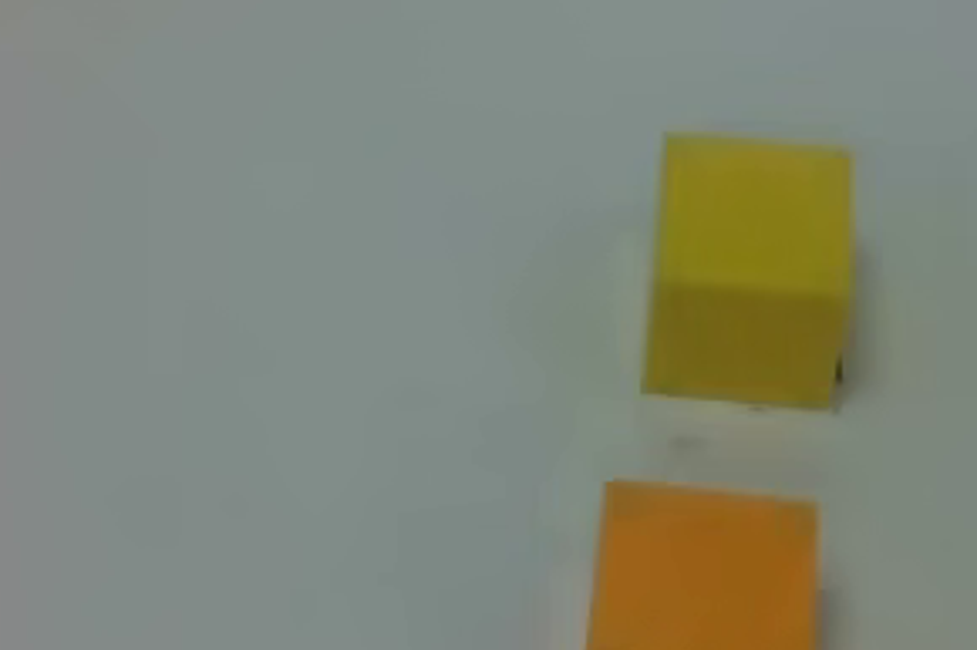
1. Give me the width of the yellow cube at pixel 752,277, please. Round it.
4cm
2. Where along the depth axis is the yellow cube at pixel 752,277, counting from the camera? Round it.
40cm
